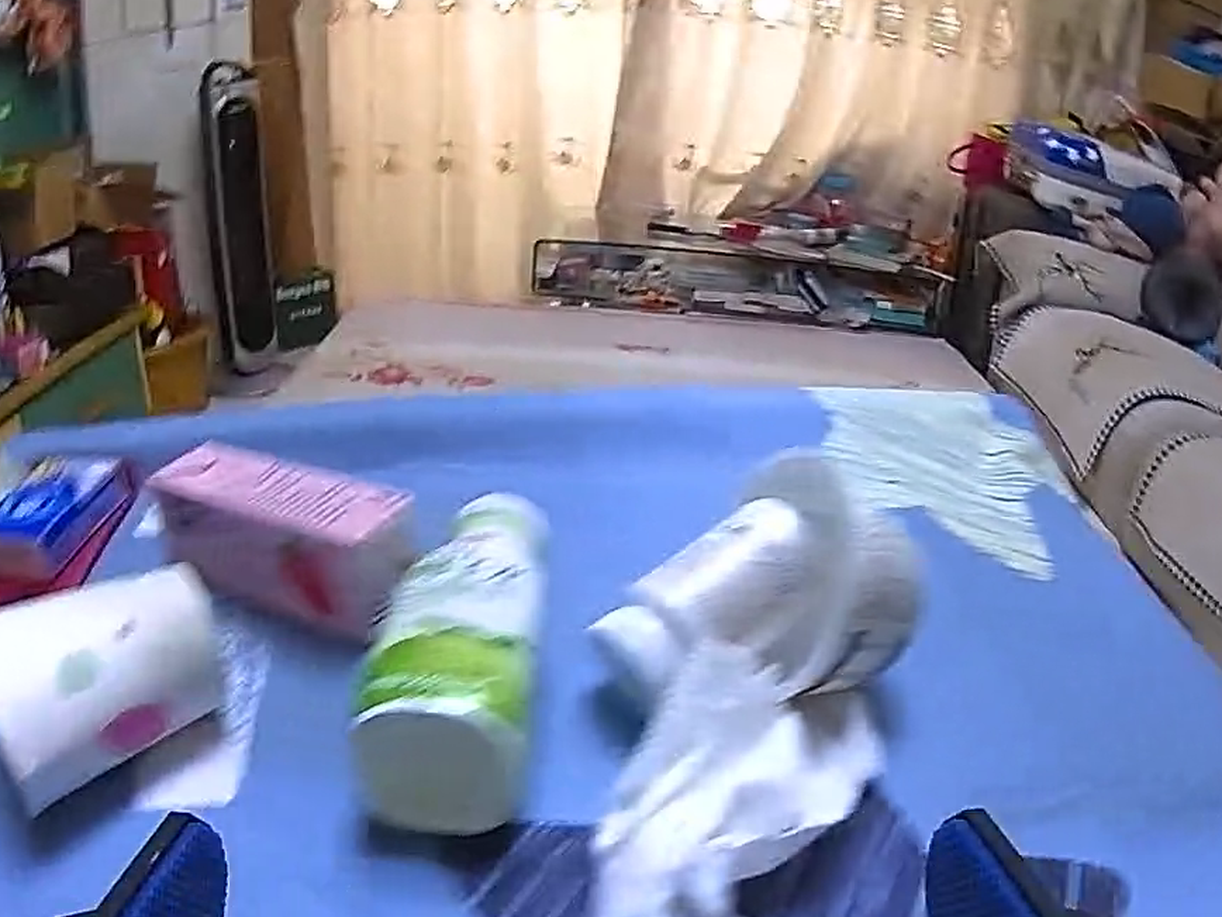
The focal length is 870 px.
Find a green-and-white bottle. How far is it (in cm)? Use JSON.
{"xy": [455, 662], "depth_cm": 24.1}
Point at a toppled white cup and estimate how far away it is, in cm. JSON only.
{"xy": [93, 682], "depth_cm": 23.9}
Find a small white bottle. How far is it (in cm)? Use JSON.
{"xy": [684, 599], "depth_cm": 28.9}
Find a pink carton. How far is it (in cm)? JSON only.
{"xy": [285, 535], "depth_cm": 32.3}
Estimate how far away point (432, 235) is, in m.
2.726
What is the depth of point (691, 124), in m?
2.529
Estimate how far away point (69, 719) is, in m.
0.231
